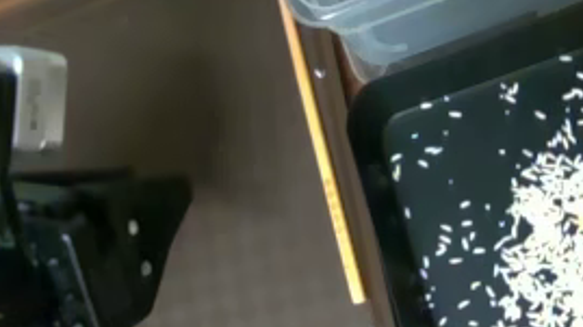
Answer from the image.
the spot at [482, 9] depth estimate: 35.4 centimeters
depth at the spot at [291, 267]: 41.4 centimeters
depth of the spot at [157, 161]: 46.3 centimeters
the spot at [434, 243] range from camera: 38.6 centimeters
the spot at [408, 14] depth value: 34.4 centimeters
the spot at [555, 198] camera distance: 36.7 centimeters
